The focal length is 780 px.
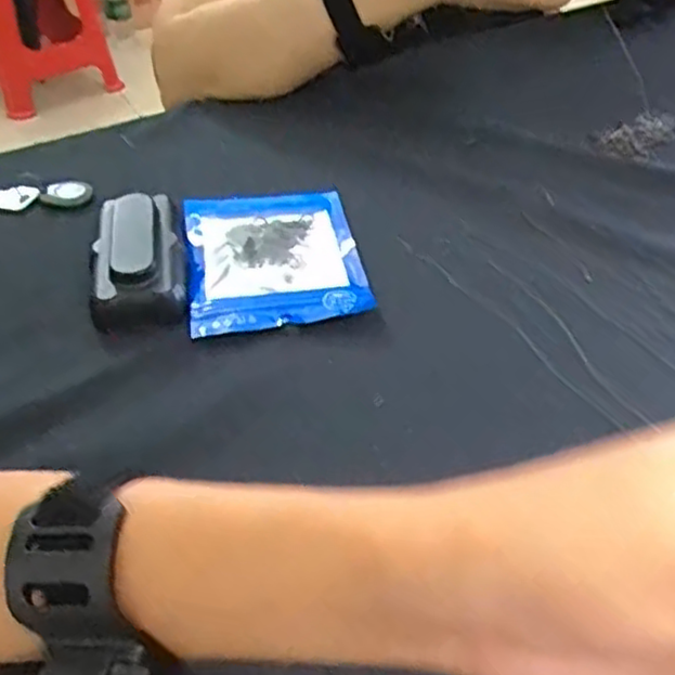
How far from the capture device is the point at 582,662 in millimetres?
154

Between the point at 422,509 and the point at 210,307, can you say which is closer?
the point at 422,509

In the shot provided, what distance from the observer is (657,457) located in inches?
6.11

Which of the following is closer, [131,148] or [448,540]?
[448,540]

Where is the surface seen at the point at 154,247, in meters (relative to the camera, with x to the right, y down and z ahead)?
(-0.103, -0.051, 0.441)

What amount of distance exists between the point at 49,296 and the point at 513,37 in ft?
1.58

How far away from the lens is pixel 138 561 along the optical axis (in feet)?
0.69

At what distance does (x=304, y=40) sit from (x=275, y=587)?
62.8 centimetres

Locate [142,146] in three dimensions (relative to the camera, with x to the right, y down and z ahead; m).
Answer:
(-0.156, -0.152, 0.626)

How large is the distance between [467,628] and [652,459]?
0.05 metres

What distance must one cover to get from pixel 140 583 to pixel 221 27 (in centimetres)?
52.8

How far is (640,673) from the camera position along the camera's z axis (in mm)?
154

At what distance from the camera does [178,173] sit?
678 mm

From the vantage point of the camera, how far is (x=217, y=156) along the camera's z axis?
0.70 meters

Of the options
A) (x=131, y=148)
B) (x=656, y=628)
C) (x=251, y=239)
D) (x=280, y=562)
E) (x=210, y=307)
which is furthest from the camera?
(x=131, y=148)

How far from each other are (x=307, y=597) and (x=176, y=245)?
301 mm

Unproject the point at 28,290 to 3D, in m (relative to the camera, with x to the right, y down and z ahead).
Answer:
(-0.262, -0.039, 0.661)

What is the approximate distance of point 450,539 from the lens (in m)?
0.16

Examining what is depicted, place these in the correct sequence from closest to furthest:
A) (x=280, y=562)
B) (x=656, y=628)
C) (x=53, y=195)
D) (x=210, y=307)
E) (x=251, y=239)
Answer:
(x=656, y=628) < (x=280, y=562) < (x=210, y=307) < (x=251, y=239) < (x=53, y=195)

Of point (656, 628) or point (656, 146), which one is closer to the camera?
point (656, 628)

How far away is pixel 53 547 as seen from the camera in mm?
218

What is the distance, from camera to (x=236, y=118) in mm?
679

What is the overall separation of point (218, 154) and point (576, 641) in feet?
2.00
